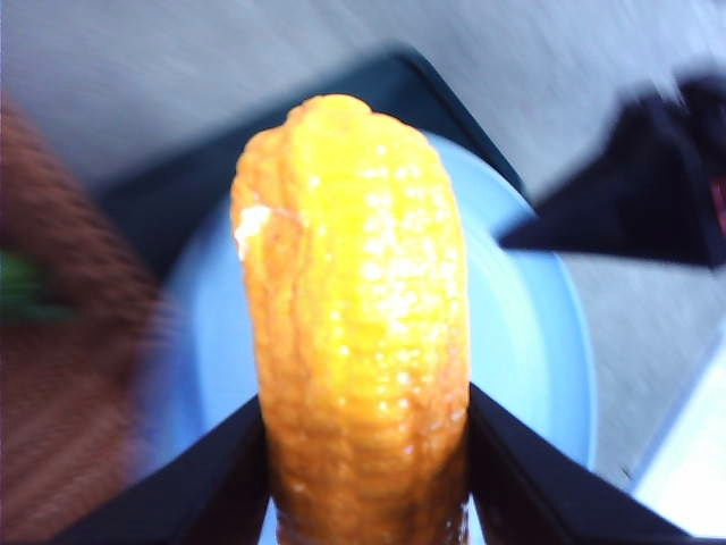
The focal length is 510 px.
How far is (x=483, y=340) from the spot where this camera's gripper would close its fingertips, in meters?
0.160

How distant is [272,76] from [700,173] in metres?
0.273

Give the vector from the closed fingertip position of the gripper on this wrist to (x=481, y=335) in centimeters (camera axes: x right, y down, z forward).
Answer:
(5.7, 0.3, 14.9)

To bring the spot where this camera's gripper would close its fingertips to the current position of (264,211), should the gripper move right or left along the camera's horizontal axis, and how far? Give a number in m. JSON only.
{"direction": "left", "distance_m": 0.020}

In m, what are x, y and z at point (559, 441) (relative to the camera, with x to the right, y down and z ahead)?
(0.100, 0.090, 0.276)

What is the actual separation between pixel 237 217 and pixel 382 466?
0.166ft

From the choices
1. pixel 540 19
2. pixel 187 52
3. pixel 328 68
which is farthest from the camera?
pixel 540 19

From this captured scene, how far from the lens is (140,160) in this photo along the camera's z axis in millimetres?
311

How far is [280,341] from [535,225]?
187mm

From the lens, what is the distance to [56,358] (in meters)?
0.255

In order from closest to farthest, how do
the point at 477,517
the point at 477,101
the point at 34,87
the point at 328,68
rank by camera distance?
the point at 477,517
the point at 34,87
the point at 328,68
the point at 477,101

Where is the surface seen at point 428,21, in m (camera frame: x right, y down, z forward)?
(0.048, -0.213, 0.437)

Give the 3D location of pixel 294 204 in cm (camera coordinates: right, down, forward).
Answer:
(-1.3, -1.2, 8.7)

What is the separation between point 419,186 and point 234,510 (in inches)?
2.58

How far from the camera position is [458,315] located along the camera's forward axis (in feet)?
0.312

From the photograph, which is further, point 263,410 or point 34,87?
point 34,87

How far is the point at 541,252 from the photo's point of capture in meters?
0.254

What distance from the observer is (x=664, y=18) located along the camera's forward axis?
564 mm

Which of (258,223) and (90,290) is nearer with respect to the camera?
(258,223)

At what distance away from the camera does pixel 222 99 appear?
1.134 ft

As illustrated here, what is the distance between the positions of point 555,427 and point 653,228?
116 millimetres

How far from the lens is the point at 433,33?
1.423 ft

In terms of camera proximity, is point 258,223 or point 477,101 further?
point 477,101

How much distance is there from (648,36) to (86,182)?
55.0 cm

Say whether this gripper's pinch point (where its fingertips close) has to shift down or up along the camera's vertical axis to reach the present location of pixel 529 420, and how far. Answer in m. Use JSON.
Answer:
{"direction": "down", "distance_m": 0.048}

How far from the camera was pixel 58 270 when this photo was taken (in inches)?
9.66

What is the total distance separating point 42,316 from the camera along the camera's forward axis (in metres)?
0.252
